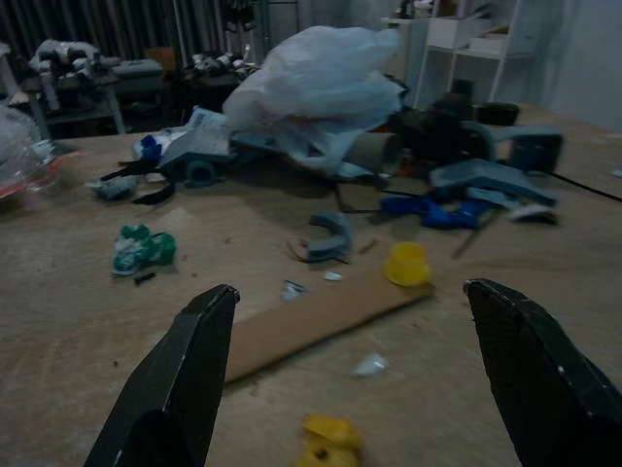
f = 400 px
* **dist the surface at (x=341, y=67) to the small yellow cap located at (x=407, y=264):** 22.3 centimetres
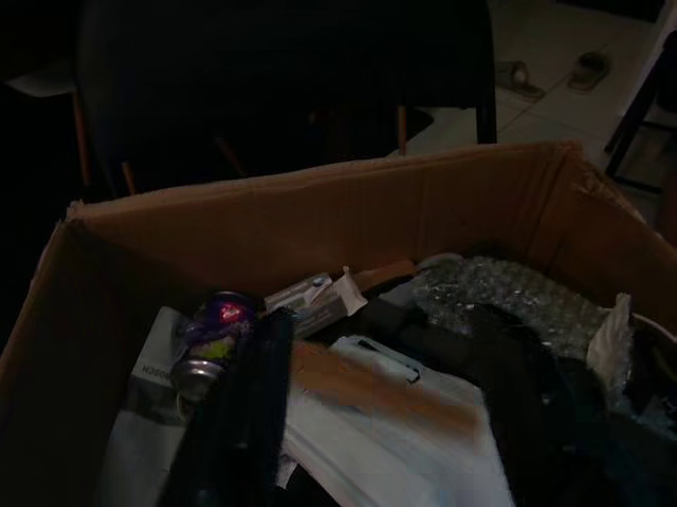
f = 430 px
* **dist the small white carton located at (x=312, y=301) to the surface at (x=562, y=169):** 24.8 centimetres
